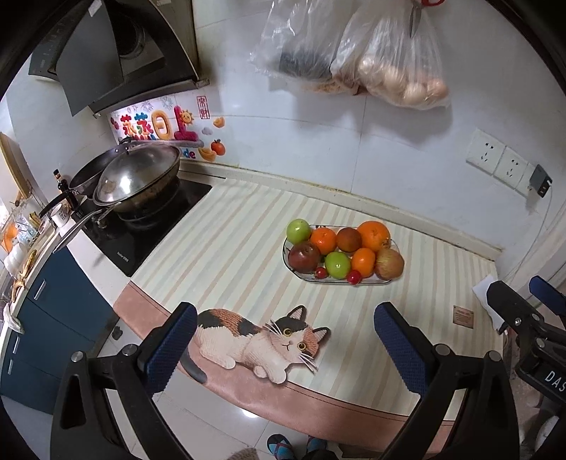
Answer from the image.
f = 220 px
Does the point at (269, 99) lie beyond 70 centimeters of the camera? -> No
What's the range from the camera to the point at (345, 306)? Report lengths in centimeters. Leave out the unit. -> 41.6
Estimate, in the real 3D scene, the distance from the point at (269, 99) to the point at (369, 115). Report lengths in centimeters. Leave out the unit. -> 24.8
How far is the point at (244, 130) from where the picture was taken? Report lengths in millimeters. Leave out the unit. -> 564
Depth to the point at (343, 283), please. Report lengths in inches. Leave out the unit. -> 17.4
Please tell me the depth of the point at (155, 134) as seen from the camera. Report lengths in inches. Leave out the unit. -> 27.9
